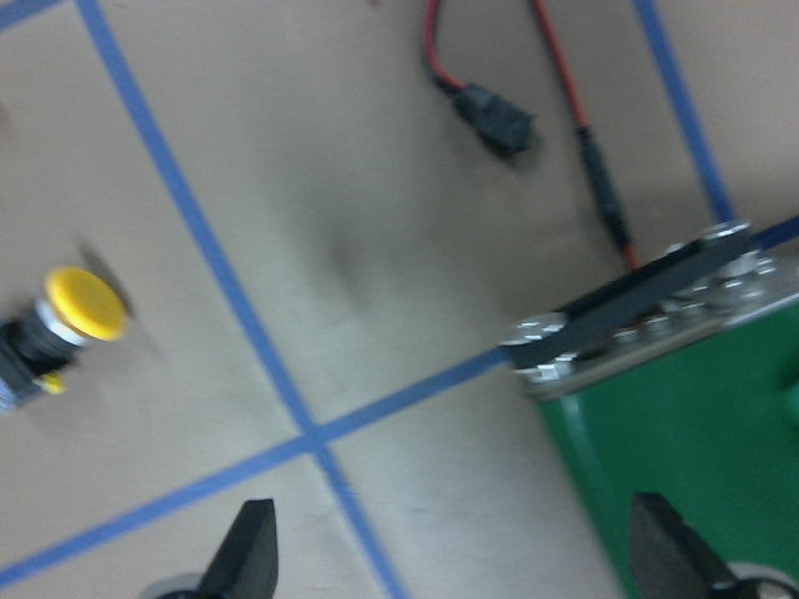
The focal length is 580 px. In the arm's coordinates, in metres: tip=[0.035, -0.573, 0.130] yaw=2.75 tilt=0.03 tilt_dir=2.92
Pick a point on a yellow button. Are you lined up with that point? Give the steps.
Yellow button: pixel (84, 302)
Where the gripper would land: (422, 384)
Offset right in the image ≈ -0.152 m
Offset up in the image ≈ 0.050 m
Image right, in the arm's axes = (cos(yaw), sin(yaw)) = (cos(2.75), sin(2.75)) = (-0.924, 0.382)
Image up, in the arm's axes = (-sin(yaw), cos(yaw)) = (-0.382, -0.924)
Move = offset right * image right + offset up * image up = -0.152 * (-0.924, 0.382) + 0.050 * (-0.382, -0.924) = (0.121, -0.104) m
New position = tip + move = (0.035, -0.573) + (0.121, -0.104) = (0.156, -0.677) m
Length of the move = sqrt(0.121^2 + (-0.104)^2) = 0.160 m
Lined up (within 0.02 m)? 0.160 >= 0.02, so no
